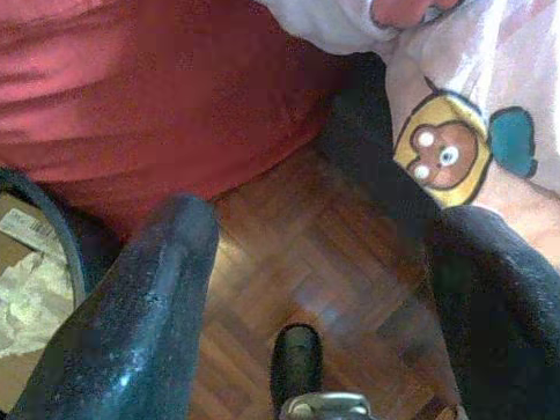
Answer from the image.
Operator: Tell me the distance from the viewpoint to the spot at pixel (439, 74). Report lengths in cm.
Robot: 31cm
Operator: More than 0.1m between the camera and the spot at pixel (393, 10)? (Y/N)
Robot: Y
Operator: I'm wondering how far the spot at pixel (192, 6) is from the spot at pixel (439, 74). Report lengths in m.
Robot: 0.17m
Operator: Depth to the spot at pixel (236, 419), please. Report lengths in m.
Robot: 0.66m
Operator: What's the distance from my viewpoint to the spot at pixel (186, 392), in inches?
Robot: 3in
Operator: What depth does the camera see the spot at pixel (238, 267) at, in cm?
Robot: 69cm
